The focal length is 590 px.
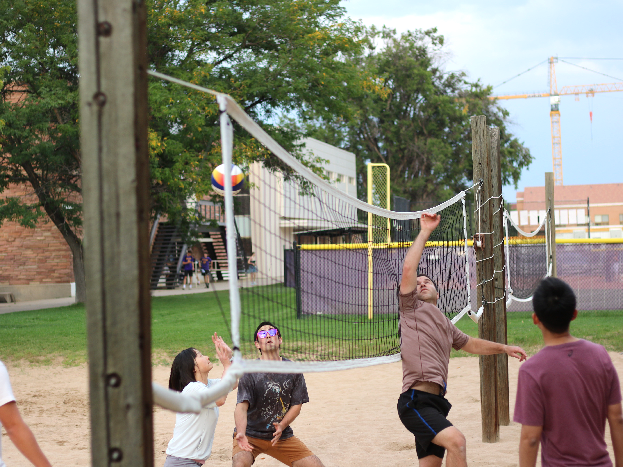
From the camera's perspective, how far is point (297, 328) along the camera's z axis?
36.7 feet

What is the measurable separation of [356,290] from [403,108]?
2245cm

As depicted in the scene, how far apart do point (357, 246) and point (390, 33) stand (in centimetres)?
2608

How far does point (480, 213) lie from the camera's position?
18.1 ft

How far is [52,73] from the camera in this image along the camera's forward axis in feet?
53.2

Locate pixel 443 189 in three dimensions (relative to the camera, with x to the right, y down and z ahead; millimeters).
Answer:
(7123, -2358, 32049)

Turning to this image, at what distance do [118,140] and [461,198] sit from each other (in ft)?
14.1

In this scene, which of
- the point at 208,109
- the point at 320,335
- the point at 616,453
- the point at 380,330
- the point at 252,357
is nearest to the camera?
the point at 616,453

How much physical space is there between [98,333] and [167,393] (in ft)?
1.09

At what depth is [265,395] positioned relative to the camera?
376 centimetres

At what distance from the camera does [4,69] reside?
34.8ft

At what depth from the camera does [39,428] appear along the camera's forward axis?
20.4 ft

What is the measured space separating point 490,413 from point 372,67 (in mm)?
20440

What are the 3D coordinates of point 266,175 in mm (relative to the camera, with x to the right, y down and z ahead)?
(-2002, -2550, 26029)

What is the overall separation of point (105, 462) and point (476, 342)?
278cm

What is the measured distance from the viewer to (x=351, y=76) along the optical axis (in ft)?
57.2

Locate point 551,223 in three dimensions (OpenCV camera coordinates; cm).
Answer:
(391, -16, 970)

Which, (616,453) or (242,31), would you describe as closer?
(616,453)

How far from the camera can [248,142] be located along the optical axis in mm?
15846

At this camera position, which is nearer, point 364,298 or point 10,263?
point 364,298

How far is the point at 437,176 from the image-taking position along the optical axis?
32.1 metres

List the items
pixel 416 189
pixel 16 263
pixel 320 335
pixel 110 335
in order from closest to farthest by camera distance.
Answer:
pixel 110 335, pixel 320 335, pixel 16 263, pixel 416 189

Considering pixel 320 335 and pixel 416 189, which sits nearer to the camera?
pixel 320 335
